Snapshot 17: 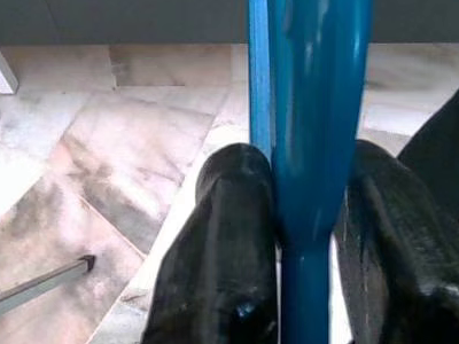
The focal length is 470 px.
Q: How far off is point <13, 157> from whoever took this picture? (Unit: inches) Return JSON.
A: {"value_in": 41.0}
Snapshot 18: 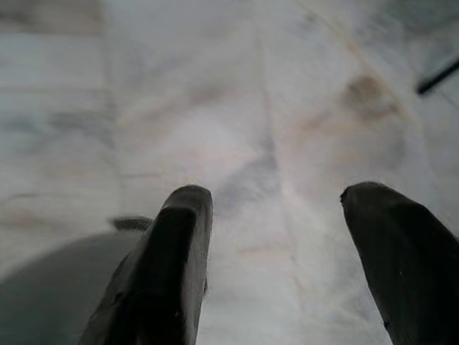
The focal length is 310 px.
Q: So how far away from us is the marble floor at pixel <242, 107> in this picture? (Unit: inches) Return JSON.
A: {"value_in": 25.0}
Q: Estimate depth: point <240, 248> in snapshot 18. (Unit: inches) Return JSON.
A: {"value_in": 24.4}
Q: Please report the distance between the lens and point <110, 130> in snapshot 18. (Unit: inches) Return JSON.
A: {"value_in": 24.5}
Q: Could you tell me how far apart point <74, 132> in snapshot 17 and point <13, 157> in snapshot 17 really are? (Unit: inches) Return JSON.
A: {"value_in": 5.6}
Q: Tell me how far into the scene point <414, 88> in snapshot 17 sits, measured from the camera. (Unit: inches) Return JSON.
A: {"value_in": 43.3}
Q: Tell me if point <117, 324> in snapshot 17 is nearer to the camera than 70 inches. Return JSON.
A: {"value": true}
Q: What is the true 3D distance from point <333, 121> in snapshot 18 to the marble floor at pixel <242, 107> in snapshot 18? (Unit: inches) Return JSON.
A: {"value_in": 7.7}
